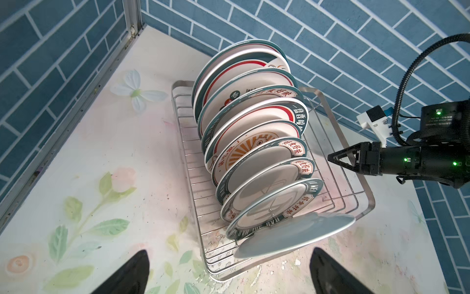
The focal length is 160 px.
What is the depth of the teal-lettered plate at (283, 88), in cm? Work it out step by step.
True span ~ 17.0 cm
Edges: (200, 113), (294, 79)
Apparent span = sqrt((294 - 200)**2 + (113 - 79)**2) = 100 px
Distance from the camera = focal length * true span / apparent span = 160 * 17.0 / 100 = 27.2 cm
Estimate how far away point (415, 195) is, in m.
0.66
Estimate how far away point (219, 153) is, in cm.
25.8
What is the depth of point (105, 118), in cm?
34.0
